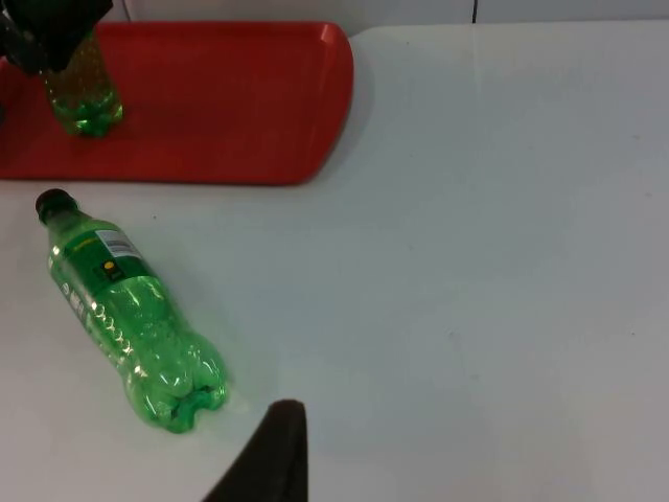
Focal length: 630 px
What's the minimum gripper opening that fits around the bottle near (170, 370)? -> 58 mm
